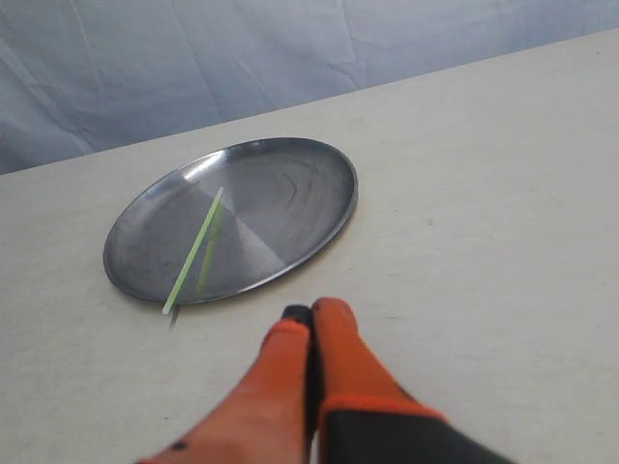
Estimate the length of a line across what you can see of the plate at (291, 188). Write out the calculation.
Real size: about 25.3 cm
Edges: (106, 275), (354, 169)
Size in pixels = sqrt((354 - 106)^2 + (275 - 169)^2) = 270 px
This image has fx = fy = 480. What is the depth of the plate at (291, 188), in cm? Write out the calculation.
Distance from the camera = focal length * real size / size in pixels = 480 * 25.3 / 270 = 45.0 cm
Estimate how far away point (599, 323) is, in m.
0.287
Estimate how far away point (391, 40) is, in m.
0.708
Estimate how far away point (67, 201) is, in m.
0.617
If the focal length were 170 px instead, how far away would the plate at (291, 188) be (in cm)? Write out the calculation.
Distance from the camera = focal length * real size / size in pixels = 170 * 25.3 / 270 = 15.9 cm
